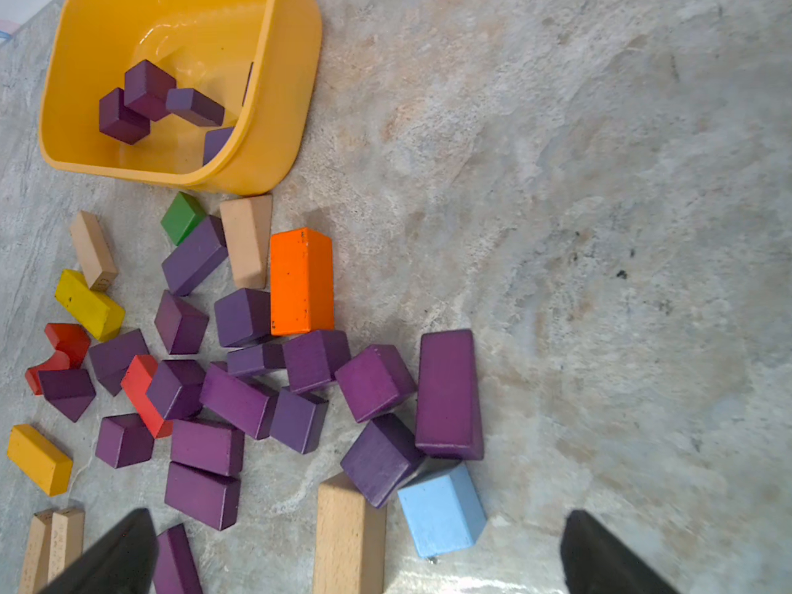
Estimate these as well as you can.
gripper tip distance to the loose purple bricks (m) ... 0.228
